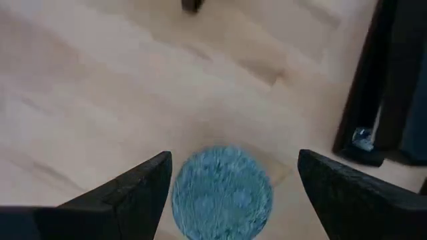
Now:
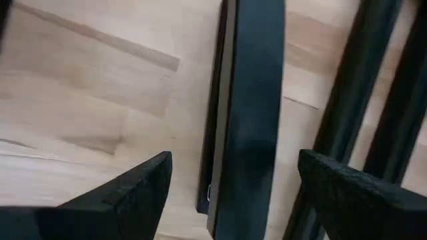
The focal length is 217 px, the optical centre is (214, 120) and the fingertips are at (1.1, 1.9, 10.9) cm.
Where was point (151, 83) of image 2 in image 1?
[313, 31]
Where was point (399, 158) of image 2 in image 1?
out of view
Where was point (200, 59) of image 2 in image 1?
[360, 15]
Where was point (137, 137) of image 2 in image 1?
[293, 75]
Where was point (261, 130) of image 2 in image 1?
out of view
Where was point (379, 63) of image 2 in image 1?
out of view
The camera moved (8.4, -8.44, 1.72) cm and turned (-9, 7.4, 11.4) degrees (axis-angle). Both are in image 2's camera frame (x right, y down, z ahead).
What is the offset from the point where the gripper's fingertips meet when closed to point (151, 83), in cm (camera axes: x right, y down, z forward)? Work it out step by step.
Same point in image 1: (313, 31)
Lens distortion: small
Without the rotation = (313, 31) rotated by (9, -7.4, -11.4) degrees = (265, -23)
Disparity in x = 265 - 151 = 114 px
Pixels from centre = 265 - 214 = 51 px
Depth = (focal length × move right - pixels from centre × move ahead) / disparity = (217 × 8.4 - 51 × 1.72) / 114 = (1822.8 - 87.72) / 114 = 1735.08 / 114 = 15.2 cm
Right of the camera = (x - centre x) × depth / focal length = (151 - 214) × 15.2 / 217 = -4.4 cm
Down from the camera = (y - centre y) × depth / focal length = (83 - 120) × 15.2 / 217 = -2.6 cm
From the fingertips = (right, down, depth) - fingertips = (-4.4, -2.6, 15.2) - (1.1, 1.9, 10.9) = (-5.5, -4.5, 4.3) cm
Between the fingers? no
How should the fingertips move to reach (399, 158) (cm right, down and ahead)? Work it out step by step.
Same point in image 1: out of view, so can't triangulate
Estimated depth ≈ 17.3 cm
Right of the camera ≈ 14.9 cm
Down from the camera ≈ 3.0 cm
From the fingertips = (right, down, depth) - fingertips = (14.9, 3.0, 17.3) - (1.1, 1.9, 10.9) = (13.8, 1.1, 6.4) cm
Between the fingers? no
